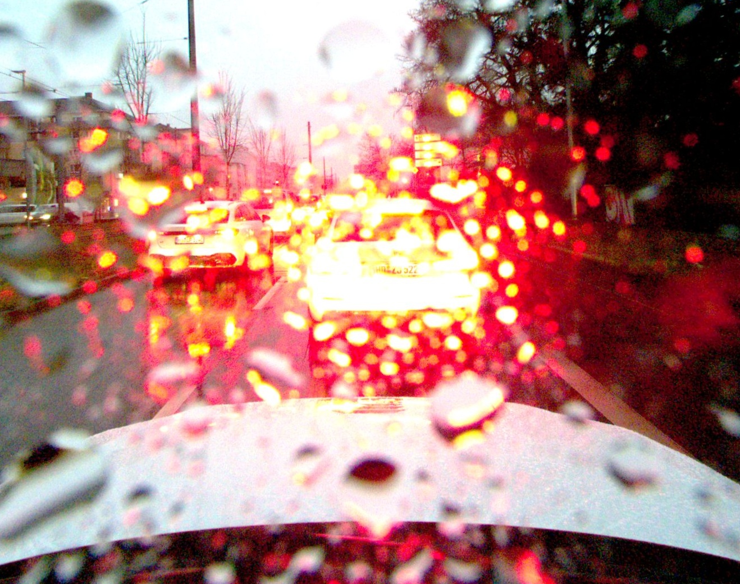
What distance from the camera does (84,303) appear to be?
802 centimetres

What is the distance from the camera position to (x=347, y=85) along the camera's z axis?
114 ft

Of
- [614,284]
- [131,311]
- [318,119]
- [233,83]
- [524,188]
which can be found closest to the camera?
[318,119]

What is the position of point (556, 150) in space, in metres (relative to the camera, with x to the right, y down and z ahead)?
(5.36, -4.05, 15.43)

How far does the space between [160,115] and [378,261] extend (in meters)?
11.9

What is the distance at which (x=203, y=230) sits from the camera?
967cm

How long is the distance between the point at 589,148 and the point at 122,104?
12.6m

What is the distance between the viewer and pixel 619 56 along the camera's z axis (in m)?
9.22

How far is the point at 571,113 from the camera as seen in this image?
14.6 meters

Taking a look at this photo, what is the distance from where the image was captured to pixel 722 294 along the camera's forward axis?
7.18 m

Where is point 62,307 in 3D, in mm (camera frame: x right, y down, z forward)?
(-4471, 203, 7904)

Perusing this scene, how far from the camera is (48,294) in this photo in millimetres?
7897

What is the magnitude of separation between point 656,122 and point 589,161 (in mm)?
5086

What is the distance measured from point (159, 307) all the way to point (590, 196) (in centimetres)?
1123

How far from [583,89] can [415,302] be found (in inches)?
460

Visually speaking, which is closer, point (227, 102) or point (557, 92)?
point (557, 92)

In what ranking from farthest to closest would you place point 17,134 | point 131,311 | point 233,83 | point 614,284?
1. point 17,134
2. point 233,83
3. point 131,311
4. point 614,284

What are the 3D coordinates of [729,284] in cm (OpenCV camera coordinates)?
(442, -13, 698)

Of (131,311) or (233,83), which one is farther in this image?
(233,83)

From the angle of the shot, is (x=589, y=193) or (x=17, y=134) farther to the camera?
(x=17, y=134)

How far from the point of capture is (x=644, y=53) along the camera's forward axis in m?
8.62

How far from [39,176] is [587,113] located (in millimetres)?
64577

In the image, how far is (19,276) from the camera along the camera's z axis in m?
9.96
